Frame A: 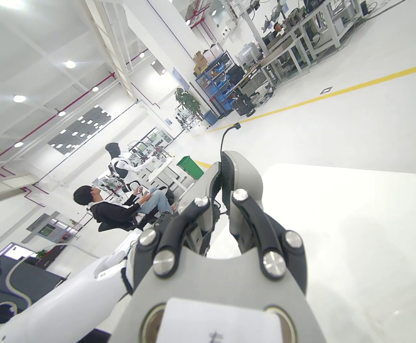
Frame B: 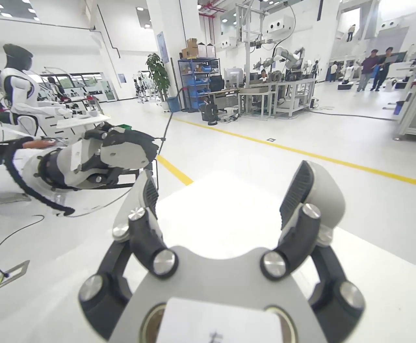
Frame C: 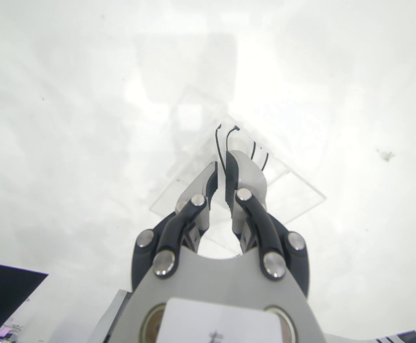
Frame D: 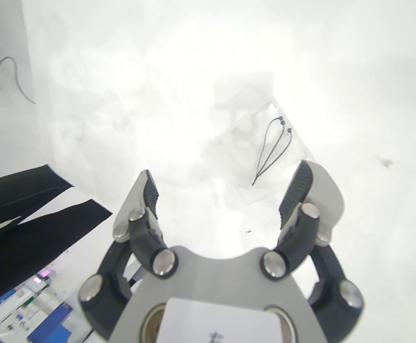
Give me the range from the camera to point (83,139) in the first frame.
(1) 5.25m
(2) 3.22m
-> (1)
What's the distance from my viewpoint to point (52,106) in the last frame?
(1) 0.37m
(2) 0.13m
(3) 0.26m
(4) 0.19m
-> (3)
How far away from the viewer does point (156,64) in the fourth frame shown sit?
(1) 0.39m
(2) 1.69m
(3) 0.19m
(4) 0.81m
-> (3)
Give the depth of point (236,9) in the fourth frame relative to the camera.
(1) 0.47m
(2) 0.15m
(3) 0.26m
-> (2)
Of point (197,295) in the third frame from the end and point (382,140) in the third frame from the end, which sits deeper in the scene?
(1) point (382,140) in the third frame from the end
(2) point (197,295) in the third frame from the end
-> (1)
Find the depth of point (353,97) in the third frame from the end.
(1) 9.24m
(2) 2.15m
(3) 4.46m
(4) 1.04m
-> (3)
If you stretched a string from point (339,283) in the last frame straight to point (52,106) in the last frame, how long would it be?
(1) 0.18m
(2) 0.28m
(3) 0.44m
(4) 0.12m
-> (3)
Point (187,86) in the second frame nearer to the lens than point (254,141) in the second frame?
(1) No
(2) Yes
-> (1)
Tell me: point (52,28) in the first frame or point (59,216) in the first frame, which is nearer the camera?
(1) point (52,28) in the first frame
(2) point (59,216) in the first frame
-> (1)
